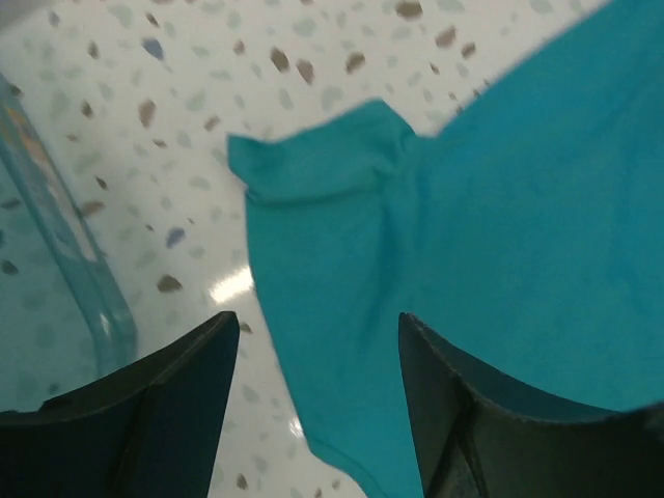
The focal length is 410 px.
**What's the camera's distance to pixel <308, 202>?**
Roughly 32.2 centimetres.

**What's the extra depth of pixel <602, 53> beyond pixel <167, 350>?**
Roughly 22.0 centimetres.

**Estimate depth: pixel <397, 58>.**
Roughly 32.5 centimetres.

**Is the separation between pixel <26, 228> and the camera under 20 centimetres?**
No.

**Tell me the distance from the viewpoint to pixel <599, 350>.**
Roughly 32.3 centimetres.

